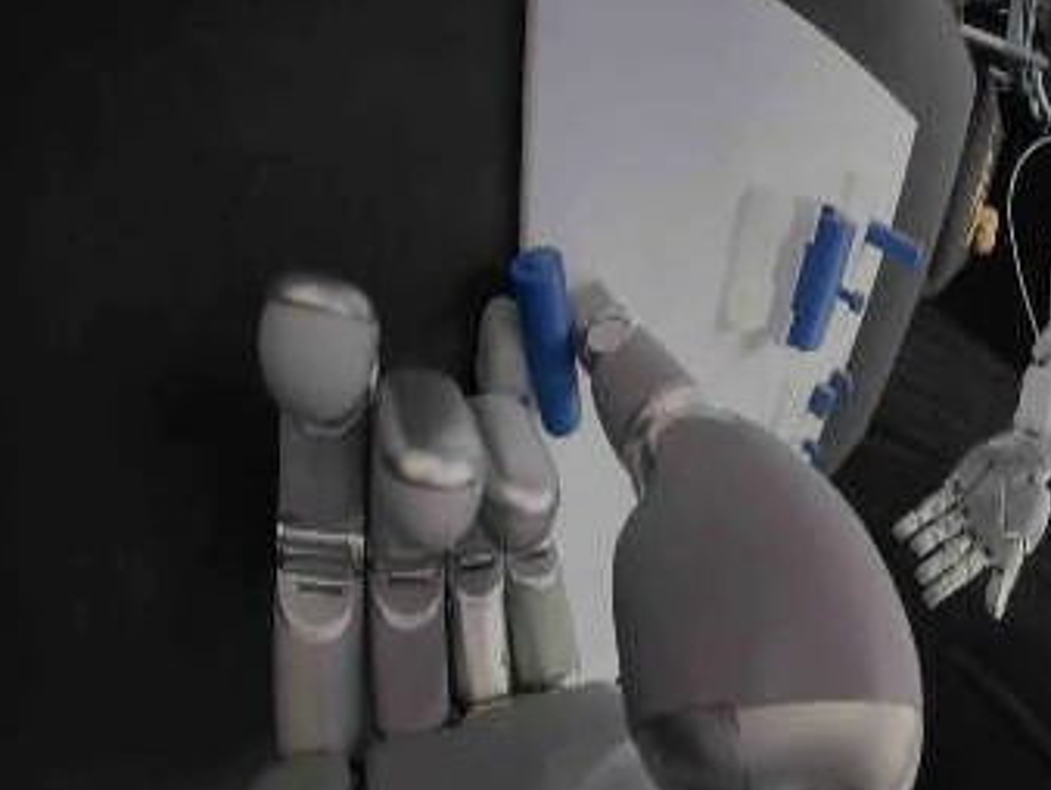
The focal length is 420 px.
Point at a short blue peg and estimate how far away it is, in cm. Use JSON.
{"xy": [548, 337], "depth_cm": 12.0}
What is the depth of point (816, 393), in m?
0.32
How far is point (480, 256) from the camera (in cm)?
11.3
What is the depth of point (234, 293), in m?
0.08
